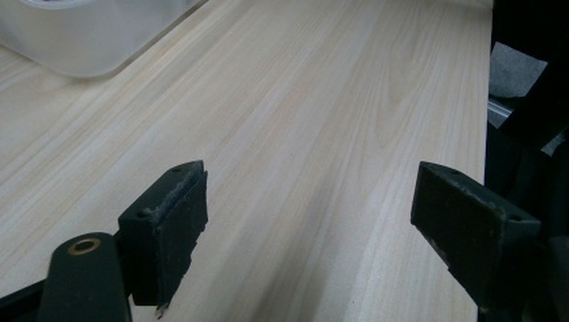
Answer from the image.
The camera is separated from the bin at [87, 40] by 13.7 cm.
Of the spot at [261, 168] and the spot at [369, 101], the camera is closer to the spot at [261, 168].
Measured from the camera, the spot at [456, 175] is 8.4 cm away.
For the spot at [291, 297] versus the spot at [337, 66], closer to the camera is the spot at [291, 297].
From the camera's viewpoint, the farther of the spot at [403, 193] and the spot at [277, 240] is the spot at [403, 193].
